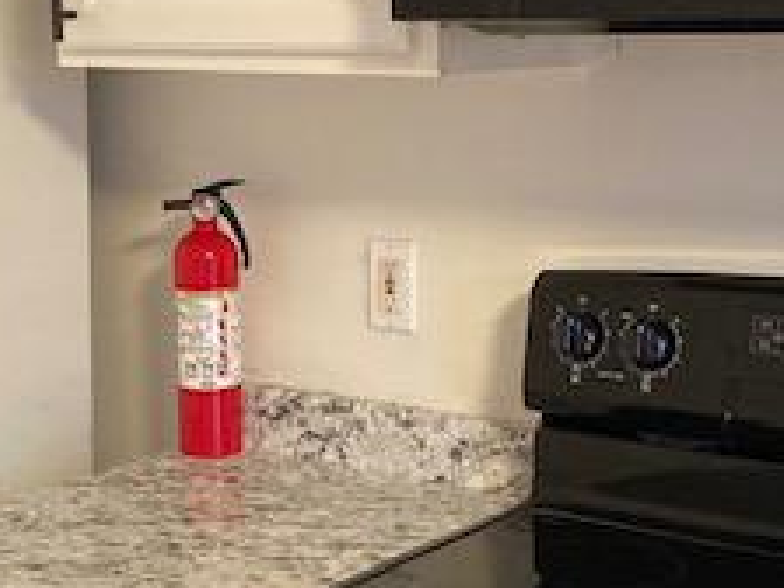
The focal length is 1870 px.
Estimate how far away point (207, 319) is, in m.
2.23
